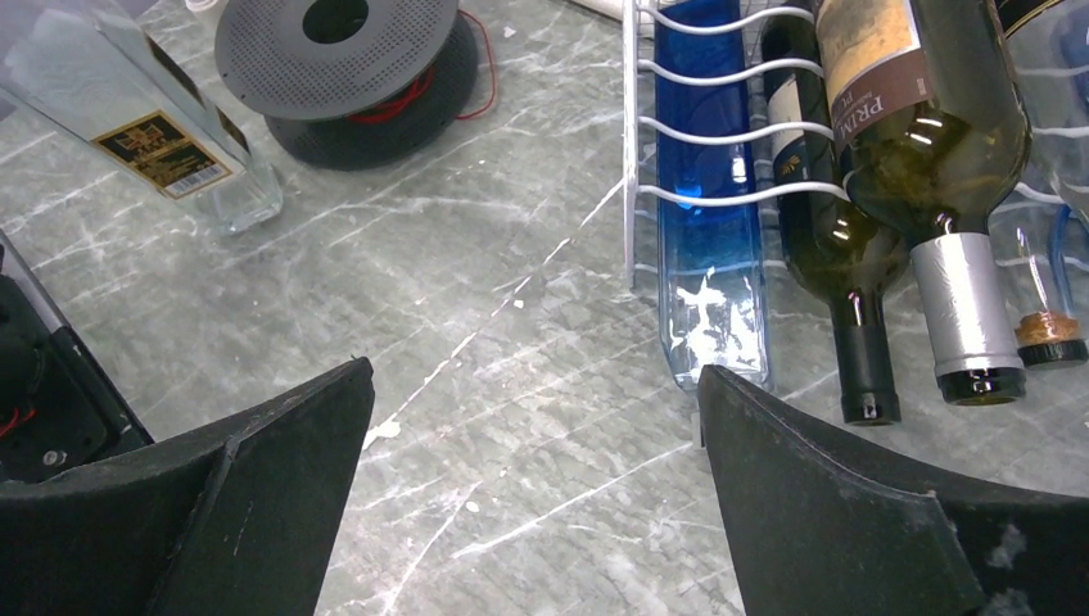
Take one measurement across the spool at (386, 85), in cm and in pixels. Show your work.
Real size ~ 19.0 cm
Edges: (226, 85), (473, 85)
Apparent size = 473 - 226 = 247 px
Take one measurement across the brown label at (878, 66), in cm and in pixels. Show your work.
Real size ~ 4.5 cm
Edges: (826, 75), (924, 59)
Apparent size = sqrt((924 - 826)**2 + (75 - 59)**2) = 99 px
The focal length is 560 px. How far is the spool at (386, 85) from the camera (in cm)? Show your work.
Depth = focal length * real size / apparent size = 560 * 19.0 / 247 = 43.1 cm
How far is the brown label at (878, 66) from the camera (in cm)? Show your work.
Depth = focal length * real size / apparent size = 560 * 4.5 / 99 = 25.5 cm
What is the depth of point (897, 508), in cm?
6.4
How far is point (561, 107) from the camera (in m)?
0.462
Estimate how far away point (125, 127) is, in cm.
33.6
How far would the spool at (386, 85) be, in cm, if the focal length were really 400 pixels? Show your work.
Depth = focal length * real size / apparent size = 400 * 19.0 / 247 = 30.8 cm
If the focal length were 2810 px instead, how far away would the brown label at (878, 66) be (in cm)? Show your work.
Depth = focal length * real size / apparent size = 2810 * 4.5 / 99 = 127.7 cm
